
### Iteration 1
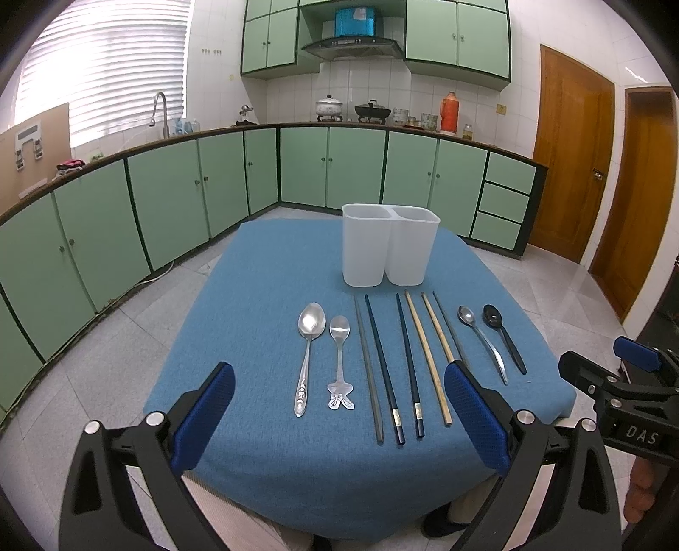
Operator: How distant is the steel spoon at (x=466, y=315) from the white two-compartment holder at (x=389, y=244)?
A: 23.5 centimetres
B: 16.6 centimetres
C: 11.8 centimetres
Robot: B

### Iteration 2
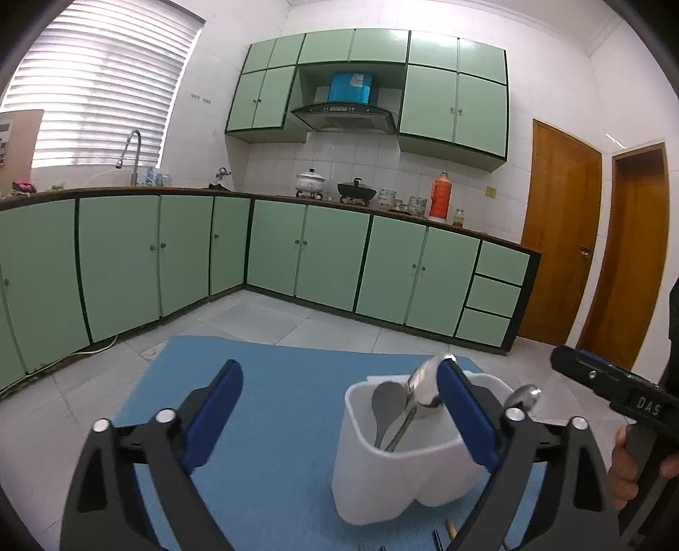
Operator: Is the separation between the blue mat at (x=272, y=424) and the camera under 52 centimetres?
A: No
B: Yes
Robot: B
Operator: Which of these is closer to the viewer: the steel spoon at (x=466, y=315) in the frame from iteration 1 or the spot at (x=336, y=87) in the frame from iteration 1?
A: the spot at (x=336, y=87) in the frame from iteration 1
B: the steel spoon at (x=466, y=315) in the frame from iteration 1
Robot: B
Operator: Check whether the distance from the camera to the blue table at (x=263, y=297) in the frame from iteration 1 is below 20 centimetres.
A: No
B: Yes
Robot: A
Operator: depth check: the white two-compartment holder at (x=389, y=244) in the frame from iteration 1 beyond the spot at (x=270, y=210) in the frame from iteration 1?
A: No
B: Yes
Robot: A
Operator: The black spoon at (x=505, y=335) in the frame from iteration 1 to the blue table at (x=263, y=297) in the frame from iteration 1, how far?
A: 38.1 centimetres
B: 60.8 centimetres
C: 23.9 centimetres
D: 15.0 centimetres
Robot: A
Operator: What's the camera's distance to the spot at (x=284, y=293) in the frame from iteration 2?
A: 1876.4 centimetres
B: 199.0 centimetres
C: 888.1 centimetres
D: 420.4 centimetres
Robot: B
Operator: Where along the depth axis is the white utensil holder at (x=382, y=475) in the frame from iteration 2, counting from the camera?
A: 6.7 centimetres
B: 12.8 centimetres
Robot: B
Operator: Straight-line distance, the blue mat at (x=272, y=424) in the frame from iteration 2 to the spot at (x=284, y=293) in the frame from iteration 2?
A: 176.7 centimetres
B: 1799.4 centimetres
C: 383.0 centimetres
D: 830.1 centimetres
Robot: A
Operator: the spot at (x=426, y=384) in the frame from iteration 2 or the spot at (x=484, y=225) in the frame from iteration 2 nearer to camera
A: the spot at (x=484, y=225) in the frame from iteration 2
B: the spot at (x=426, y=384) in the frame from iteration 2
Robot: B
